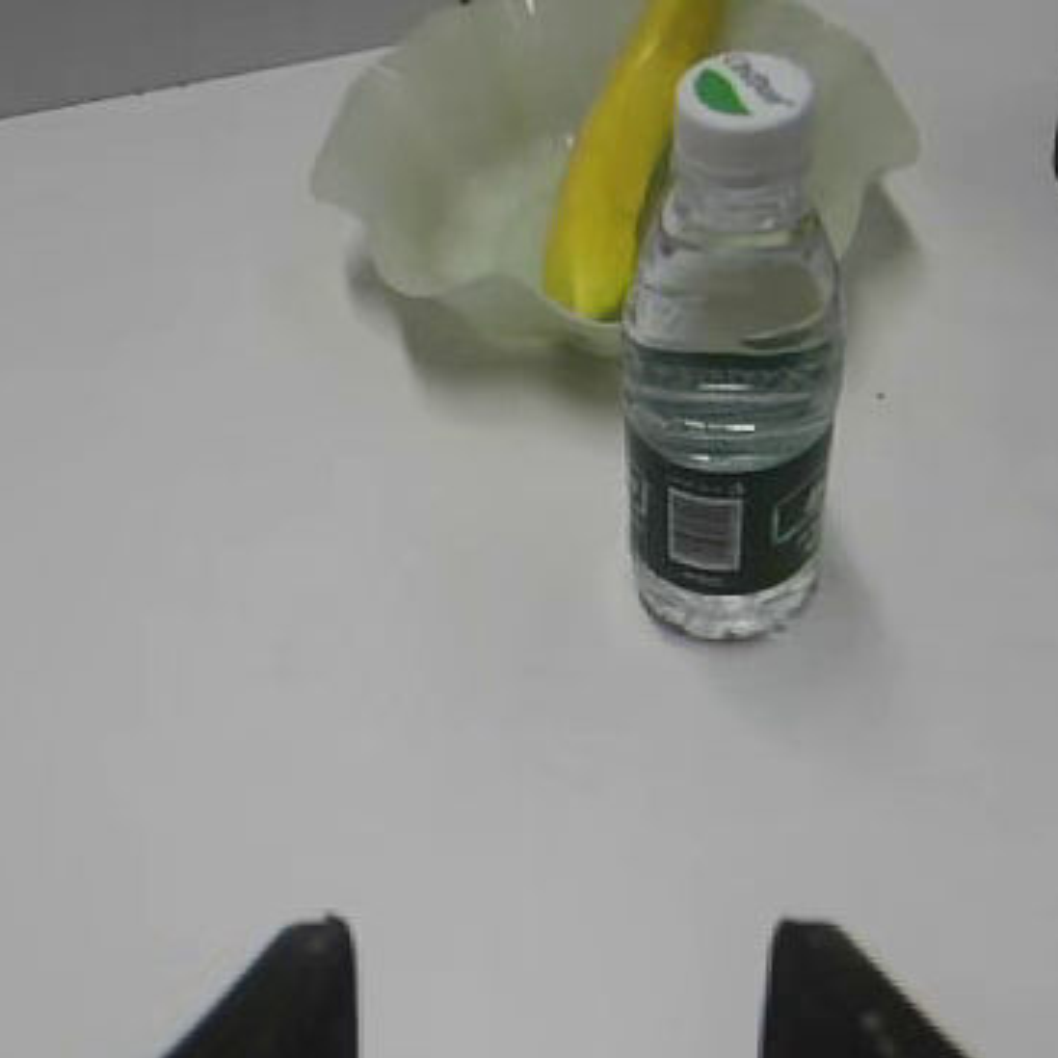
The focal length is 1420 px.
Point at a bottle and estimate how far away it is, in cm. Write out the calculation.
Location: (732, 304)
Endpoints: (625, 345), (842, 345)
Apparent size = 842 - 625 = 217 px
Physical size ≈ 5.5 cm
Distance from the camera = focal length * physical size / apparent size = 1420 * 5.5 / 217 = 36.0 cm
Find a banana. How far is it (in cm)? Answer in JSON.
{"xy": [622, 137], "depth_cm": 53.4}
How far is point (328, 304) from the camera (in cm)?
55.9
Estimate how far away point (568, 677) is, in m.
0.437
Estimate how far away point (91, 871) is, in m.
0.409
